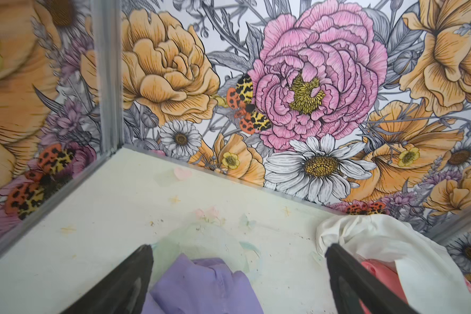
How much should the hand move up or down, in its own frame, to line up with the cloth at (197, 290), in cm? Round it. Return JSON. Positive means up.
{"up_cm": -19}
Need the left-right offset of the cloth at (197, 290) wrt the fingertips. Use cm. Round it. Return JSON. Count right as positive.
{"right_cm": -6}
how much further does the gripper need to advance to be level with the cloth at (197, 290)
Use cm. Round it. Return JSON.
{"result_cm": 9}
